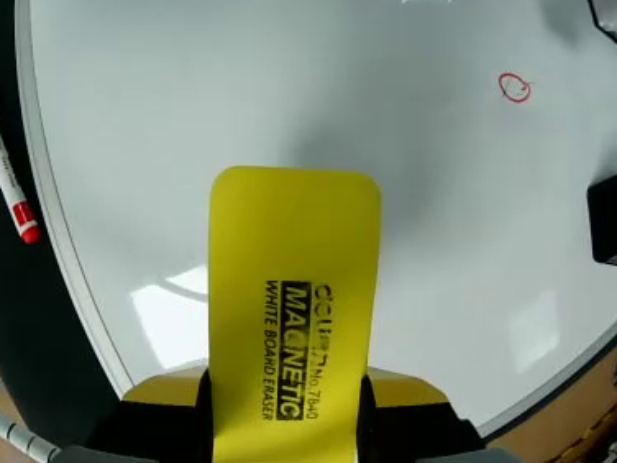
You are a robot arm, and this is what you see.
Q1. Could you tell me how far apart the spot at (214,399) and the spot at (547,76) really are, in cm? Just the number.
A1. 32.4

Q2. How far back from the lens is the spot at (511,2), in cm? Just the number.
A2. 21.5

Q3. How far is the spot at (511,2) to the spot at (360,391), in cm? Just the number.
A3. 31.9

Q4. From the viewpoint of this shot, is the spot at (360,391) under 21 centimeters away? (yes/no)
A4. Yes

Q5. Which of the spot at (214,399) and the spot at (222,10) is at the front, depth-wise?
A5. spot at (214,399)

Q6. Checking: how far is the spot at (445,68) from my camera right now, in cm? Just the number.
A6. 21.2

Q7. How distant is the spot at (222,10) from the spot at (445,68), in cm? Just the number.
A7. 15.9

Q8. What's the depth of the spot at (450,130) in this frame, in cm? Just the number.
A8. 21.5

